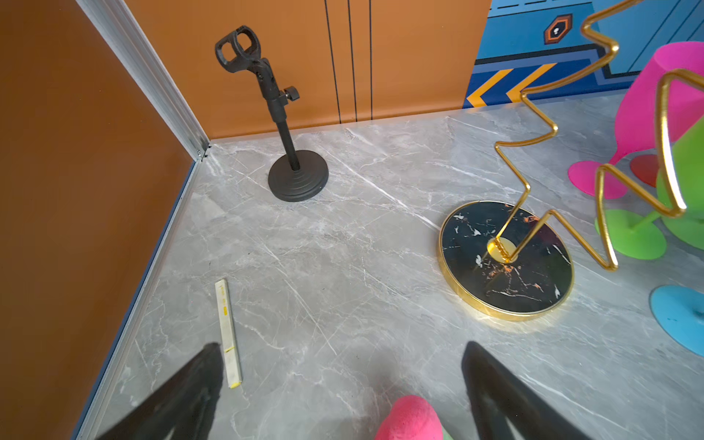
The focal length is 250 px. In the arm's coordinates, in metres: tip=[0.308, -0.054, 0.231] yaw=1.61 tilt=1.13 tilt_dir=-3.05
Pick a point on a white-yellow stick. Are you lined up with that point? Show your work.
White-yellow stick: at (231, 355)
Spot straight below the gripper: (360, 398)
Offset right in the picture ≈ -0.153 m
Offset up in the picture ≈ 0.042 m
Picture right, in the arm's axes = (cos(yaw), sin(yaw)) = (cos(1.61), sin(1.61)) = (-0.039, 0.999)
Picture up, in the arm's axes = (-sin(yaw), cos(yaw)) = (-0.999, -0.039)
Move = offset right × picture right + offset up × picture up = -0.153 × (-0.039, 0.999) + 0.042 × (-0.999, -0.039) = (-0.036, -0.154) m
Target = tip + move = (0.308, -0.054) + (-0.036, -0.154) = (0.272, -0.208) m
Distance to move = √((-0.036)² + (-0.154)²) = 0.158 m
Lined up (within 0.02 m)? 0.158 ≥ 0.02, so no
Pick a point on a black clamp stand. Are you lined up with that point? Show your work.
Black clamp stand: at (299, 170)
Spot straight below the gripper: (360, 398)
Offset right in the picture ≈ -0.094 m
Offset up in the picture ≈ 0.315 m
Picture right, in the arm's axes = (cos(yaw), sin(yaw)) = (cos(1.61), sin(1.61)) = (-0.039, 0.999)
Picture up, in the arm's axes = (-sin(yaw), cos(yaw)) = (-0.999, -0.039)
Move = offset right × picture right + offset up × picture up = -0.094 × (-0.039, 0.999) + 0.315 × (-0.999, -0.039) = (-0.311, -0.106) m
Target = tip + move = (0.308, -0.054) + (-0.311, -0.106) = (-0.003, -0.160) m
Distance to move = √((-0.311)² + (-0.106)²) = 0.329 m
Lined up (within 0.02 m)? 0.329 ≥ 0.02, so no
